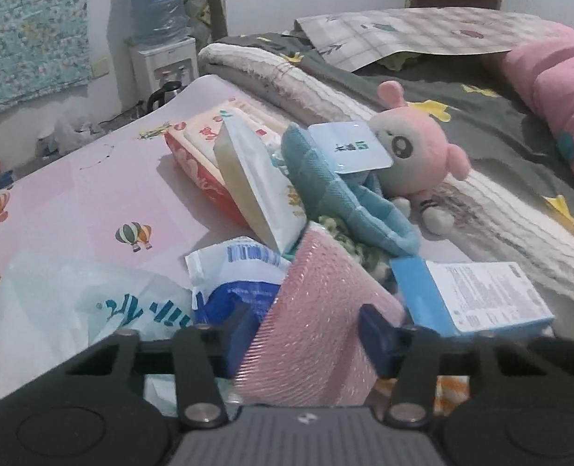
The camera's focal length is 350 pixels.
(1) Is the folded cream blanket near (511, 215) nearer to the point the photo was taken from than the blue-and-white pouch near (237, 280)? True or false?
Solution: False.
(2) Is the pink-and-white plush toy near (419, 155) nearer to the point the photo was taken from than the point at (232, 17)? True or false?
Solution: True.
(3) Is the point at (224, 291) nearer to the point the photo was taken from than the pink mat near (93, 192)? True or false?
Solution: True.
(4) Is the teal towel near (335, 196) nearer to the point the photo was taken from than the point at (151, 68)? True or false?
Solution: True.
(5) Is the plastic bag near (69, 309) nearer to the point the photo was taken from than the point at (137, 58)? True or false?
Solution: True.
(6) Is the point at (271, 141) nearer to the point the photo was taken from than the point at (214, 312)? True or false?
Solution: False.
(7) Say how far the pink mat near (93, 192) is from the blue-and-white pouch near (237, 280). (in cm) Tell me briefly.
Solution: Just about 31.9 cm.
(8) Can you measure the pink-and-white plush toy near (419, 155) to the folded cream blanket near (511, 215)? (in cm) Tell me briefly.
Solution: About 11.2 cm, straight-line.
